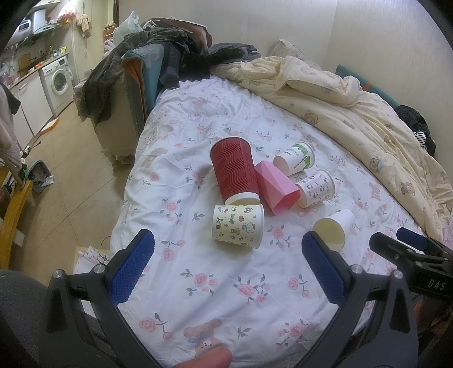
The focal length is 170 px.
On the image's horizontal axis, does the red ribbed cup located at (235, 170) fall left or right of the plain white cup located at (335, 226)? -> Left
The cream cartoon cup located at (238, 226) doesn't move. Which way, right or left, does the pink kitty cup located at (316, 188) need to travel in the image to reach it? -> Left
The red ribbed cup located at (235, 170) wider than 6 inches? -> No
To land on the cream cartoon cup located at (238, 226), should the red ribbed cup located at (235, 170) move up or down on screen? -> Down
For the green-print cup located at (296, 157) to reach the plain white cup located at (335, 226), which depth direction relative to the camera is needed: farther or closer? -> Closer
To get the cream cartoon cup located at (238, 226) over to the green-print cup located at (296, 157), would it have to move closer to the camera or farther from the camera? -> Farther
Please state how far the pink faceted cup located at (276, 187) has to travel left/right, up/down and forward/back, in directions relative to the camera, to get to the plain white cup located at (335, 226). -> 3.7 inches right / 2.6 inches down / 1.9 inches back
